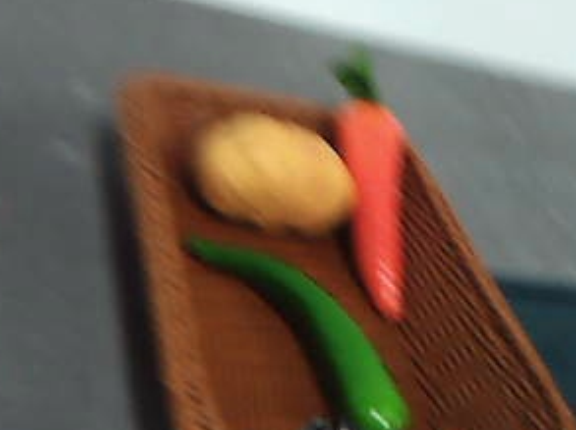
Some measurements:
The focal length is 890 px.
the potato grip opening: 6.3 cm
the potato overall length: 9.5 cm
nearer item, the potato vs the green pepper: the green pepper
